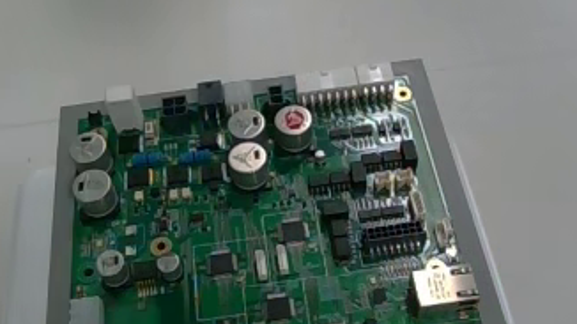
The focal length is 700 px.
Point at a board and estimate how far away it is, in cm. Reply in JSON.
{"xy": [280, 264], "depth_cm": 30.3}
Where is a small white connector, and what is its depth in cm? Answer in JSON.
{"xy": [121, 107], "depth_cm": 33.3}
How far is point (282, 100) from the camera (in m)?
0.34
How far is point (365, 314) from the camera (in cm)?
29.0
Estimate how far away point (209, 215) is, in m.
0.32
